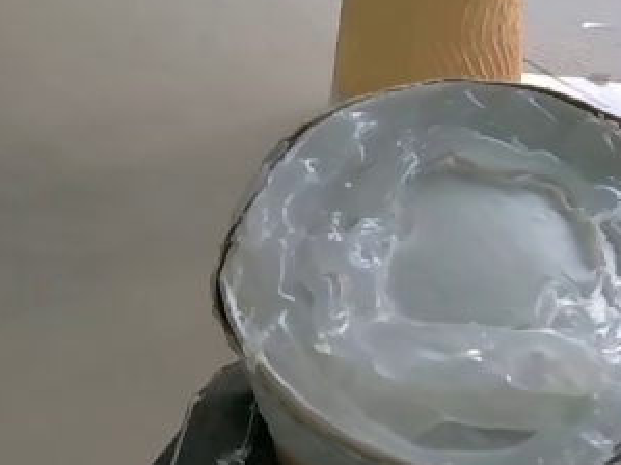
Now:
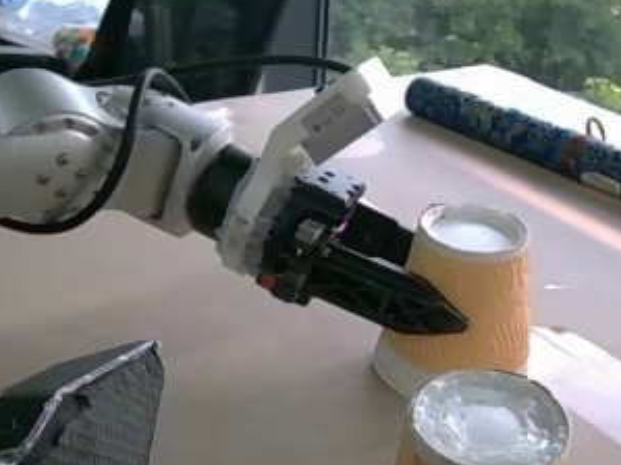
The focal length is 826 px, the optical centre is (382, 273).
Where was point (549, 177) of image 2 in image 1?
out of view
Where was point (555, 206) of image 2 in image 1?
out of view
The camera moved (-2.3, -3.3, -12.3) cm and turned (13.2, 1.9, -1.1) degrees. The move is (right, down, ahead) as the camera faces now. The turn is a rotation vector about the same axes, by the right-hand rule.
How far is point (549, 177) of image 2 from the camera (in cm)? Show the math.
In image 1: out of view, so can't triangulate
Depth by eye: about 65.9 cm
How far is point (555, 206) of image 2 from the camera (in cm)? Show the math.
In image 1: out of view, so can't triangulate
Depth by eye: about 61.2 cm
